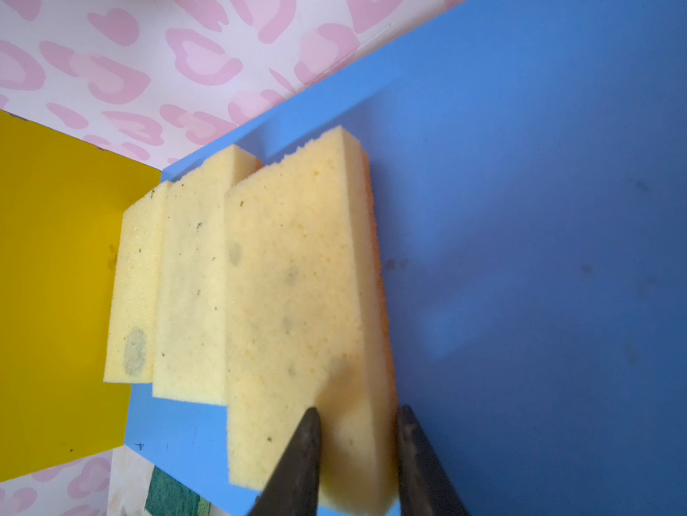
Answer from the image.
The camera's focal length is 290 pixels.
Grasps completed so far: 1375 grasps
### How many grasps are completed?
1375 grasps

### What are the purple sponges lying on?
The sponges are pale yellow, not purple, and they lie on a flat blue surface.

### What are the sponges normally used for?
They are normally used for wiping and cleaning things.

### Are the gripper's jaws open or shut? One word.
Open

### farther from camera: point (249,342) than point (408,410)? Return a boolean.
true

